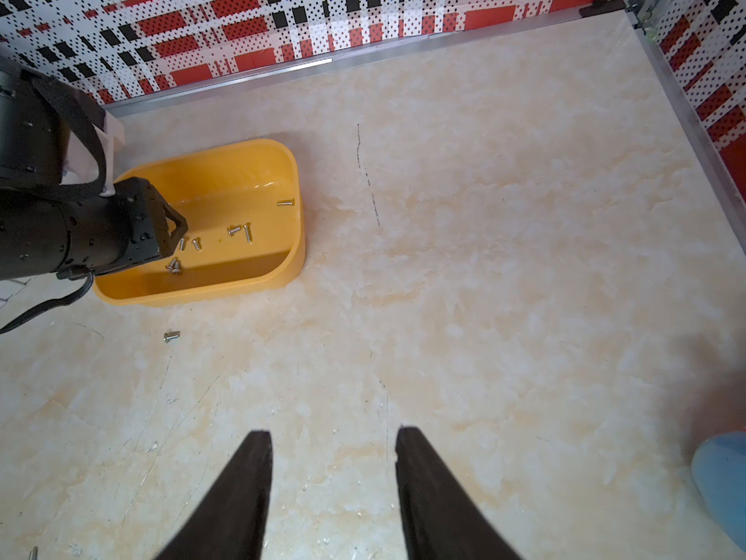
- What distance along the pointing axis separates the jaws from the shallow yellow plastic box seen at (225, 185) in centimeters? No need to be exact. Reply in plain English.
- The axial distance from the jaws to the shallow yellow plastic box seen at (225, 185) is 36 cm.
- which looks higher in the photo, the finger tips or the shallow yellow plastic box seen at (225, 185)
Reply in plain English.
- The shallow yellow plastic box seen at (225, 185) is higher in the photo.
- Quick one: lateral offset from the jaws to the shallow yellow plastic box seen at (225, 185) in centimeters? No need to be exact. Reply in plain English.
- The lateral offset of the shallow yellow plastic box seen at (225, 185) from the gripper fingertips is 14 cm to the left.
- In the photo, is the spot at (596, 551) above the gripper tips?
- No.
